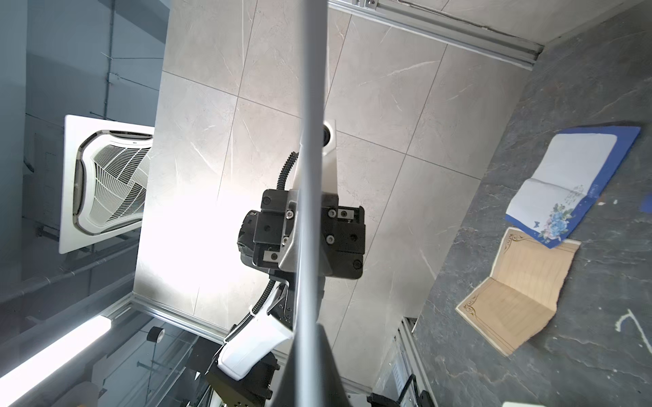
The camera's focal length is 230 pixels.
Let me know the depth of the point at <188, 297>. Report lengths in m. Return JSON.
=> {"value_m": 0.797}
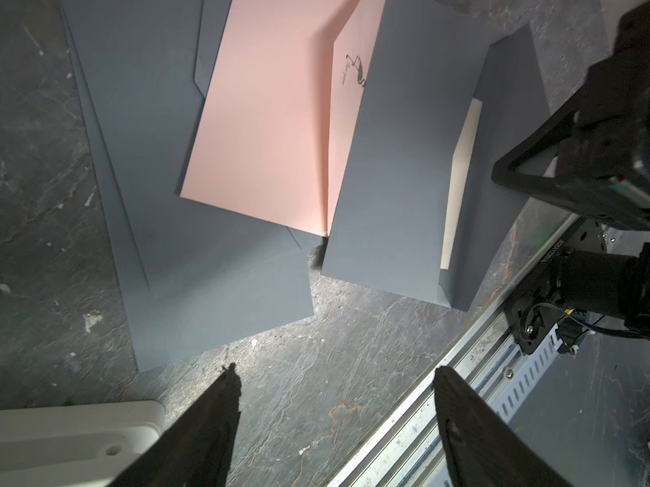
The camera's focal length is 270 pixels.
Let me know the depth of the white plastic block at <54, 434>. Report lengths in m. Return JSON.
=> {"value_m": 0.138}
